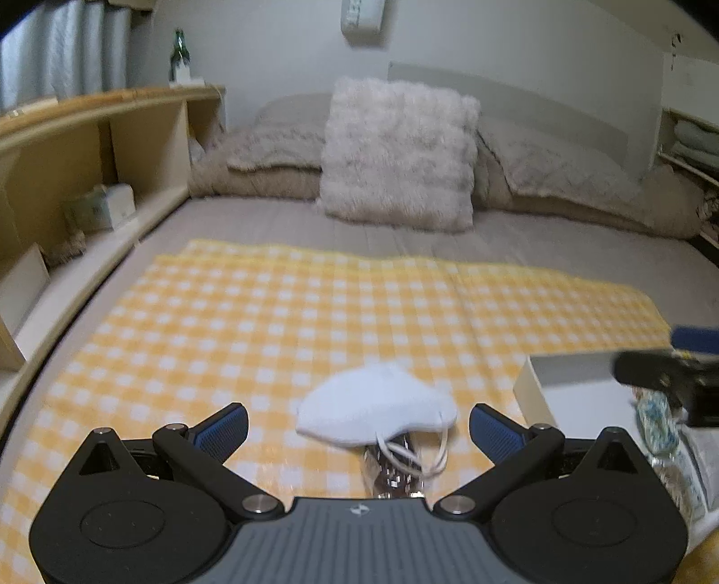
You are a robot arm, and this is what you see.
the white mask how wide
In cm, please.
about 13.7 cm
Which is more close to camera, the tissue box at <101, 210> or the checkered cloth?
the checkered cloth
Which is nearer to us in this shot, the fluffy pillow at <543, 165> or the white mask?
the white mask
